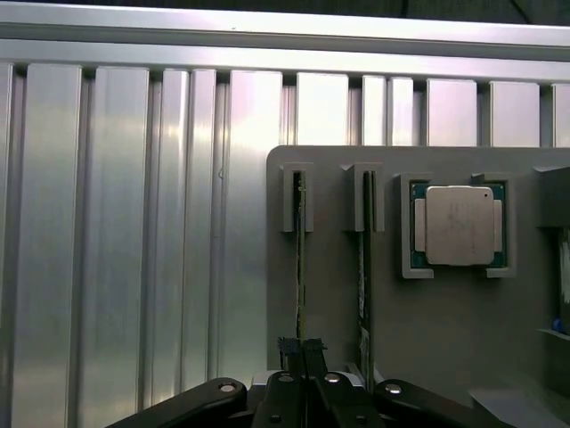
How wide is the square silver processor, so I know how far to open the claw? No need to be exact. Write numbers in words.
=> four centimetres
The square silver processor — depth? No need to be exact. Write numbers in words.
=> nineteen centimetres
